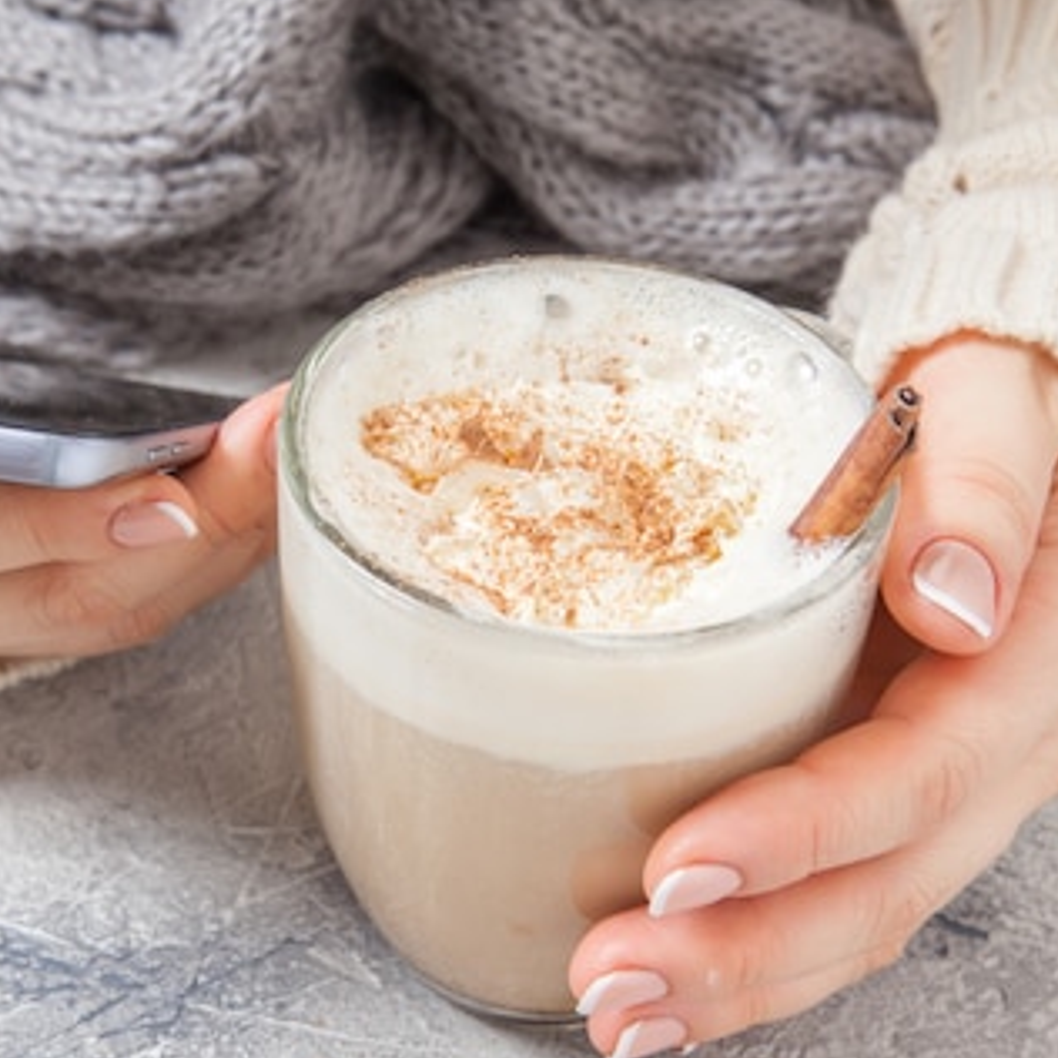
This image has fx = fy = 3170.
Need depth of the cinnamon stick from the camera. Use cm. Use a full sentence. Along the camera's viewing axis, the cinnamon stick is 45.3 centimetres out.
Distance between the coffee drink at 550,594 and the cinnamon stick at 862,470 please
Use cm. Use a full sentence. Measured in 3D, the distance from the coffee drink at 550,594 to the cinnamon stick at 862,470 is 4.8 centimetres.
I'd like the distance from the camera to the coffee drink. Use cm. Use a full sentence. The coffee drink sits 46.0 centimetres from the camera.
